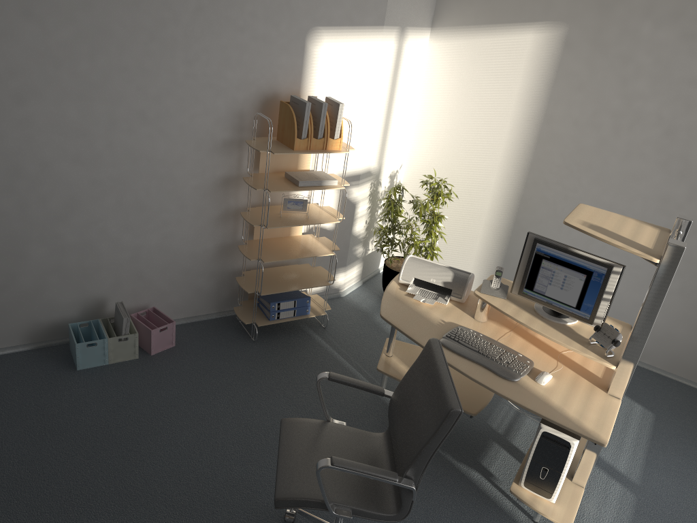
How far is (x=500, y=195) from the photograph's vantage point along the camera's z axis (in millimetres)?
4942

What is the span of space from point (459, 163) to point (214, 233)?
213 centimetres

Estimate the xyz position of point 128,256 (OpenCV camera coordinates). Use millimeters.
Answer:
(-1435, -33, 3946)

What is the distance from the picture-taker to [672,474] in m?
3.64

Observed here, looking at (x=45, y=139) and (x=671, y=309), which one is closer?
(x=45, y=139)

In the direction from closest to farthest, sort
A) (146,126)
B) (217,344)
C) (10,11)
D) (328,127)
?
(10,11) < (146,126) < (328,127) < (217,344)

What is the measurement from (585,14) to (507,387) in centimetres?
282

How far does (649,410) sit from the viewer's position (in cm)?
421

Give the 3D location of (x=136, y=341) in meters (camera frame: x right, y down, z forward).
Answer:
(-1.35, 0.51, 3.85)

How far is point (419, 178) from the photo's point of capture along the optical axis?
528 centimetres

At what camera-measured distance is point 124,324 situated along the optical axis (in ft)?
12.4

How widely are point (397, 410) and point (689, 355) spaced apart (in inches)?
119

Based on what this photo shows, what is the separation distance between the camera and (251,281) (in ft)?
14.0

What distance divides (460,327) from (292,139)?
157 cm

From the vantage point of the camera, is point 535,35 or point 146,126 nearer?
point 146,126

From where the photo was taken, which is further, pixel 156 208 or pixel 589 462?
pixel 156 208

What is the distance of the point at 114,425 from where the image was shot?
3350mm

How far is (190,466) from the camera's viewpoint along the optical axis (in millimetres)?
3159

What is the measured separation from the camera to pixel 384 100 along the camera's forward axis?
4563mm

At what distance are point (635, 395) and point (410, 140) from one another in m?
2.67

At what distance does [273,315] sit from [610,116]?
281 centimetres

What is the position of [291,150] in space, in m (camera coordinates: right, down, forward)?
(-0.36, -0.70, 3.81)

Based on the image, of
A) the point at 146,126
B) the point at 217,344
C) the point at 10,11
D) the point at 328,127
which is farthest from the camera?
the point at 217,344
